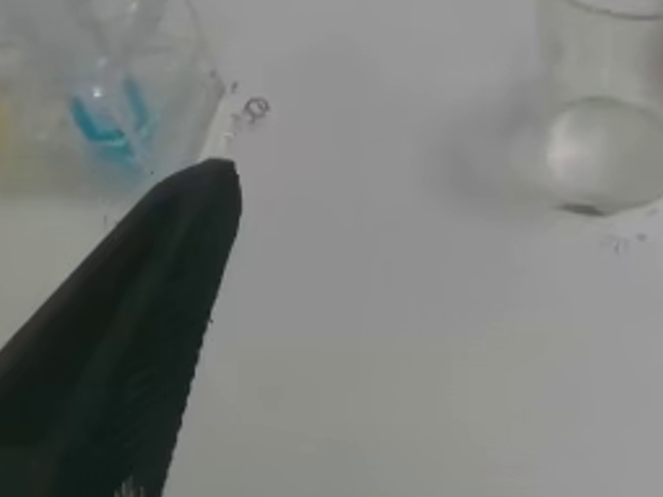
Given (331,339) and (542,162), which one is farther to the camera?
(542,162)

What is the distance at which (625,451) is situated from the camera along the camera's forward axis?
0.291 m

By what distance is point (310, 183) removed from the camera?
0.399 m

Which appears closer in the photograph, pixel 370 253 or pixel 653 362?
pixel 653 362

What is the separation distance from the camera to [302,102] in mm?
434

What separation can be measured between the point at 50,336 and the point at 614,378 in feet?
0.849

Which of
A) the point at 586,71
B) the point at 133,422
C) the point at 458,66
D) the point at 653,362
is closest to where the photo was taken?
the point at 133,422

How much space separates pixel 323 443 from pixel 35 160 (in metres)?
0.217

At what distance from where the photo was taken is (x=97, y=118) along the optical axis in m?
0.378

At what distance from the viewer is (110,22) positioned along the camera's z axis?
36.4 centimetres

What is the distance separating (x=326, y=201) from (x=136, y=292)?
0.965ft

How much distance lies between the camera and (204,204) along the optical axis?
4.46 inches

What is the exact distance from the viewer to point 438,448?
0.306 metres

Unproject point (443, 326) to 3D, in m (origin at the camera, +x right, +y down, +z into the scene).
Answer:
(0.046, 0.031, 0.338)

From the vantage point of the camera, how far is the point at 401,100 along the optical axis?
42.4 cm

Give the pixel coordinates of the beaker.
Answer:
[622,55]

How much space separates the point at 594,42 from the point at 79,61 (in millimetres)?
204

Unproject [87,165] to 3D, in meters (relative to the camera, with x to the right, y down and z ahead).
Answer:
(-0.114, -0.040, 0.430)
